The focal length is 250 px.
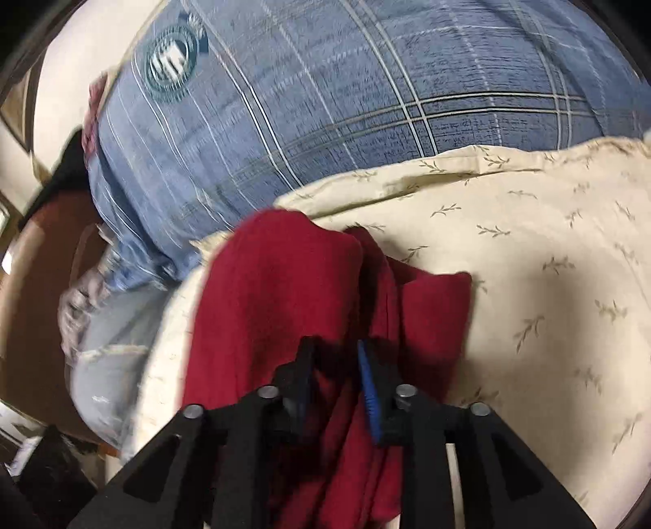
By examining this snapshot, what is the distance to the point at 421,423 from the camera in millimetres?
62

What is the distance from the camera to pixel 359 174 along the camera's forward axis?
0.243m

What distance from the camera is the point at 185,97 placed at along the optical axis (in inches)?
9.41

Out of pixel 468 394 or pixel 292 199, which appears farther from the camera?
pixel 292 199

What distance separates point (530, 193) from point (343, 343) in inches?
7.87

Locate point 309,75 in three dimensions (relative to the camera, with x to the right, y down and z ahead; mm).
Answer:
(-20, -207, 195)

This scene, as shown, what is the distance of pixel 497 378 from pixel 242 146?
1.121 feet

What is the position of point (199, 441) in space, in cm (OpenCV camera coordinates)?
(-3.9, 5.1, 5.6)

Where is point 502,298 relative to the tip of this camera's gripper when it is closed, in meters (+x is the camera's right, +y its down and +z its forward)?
(0.110, -0.022, 0.001)

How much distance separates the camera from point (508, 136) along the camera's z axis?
166 mm

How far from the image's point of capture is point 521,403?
3.62 inches

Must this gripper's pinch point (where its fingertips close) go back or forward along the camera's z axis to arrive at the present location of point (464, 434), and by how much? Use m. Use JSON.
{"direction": "back", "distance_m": 0.070}

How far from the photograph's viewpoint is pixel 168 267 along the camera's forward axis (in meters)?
0.505

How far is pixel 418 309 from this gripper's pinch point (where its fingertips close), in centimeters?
5.3

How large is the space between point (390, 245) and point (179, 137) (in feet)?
1.126

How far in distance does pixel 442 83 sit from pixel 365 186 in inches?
5.35

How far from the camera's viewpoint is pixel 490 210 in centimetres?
17.0

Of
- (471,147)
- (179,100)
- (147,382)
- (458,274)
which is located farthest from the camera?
(147,382)

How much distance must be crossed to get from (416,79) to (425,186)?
0.110 m

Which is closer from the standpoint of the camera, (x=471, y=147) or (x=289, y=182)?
(x=471, y=147)

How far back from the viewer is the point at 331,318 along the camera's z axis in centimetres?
12.3

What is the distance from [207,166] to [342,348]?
32.3cm

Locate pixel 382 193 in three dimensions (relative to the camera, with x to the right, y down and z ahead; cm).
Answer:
(5.4, -8.4, 24.1)

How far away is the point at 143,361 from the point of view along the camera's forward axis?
0.415m

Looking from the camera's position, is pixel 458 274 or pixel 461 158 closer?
pixel 458 274

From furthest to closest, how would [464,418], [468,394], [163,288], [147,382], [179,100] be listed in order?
[163,288] > [147,382] > [179,100] > [468,394] > [464,418]

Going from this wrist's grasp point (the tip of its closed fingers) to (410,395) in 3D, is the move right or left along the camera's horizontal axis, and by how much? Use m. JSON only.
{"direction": "right", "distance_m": 0.027}
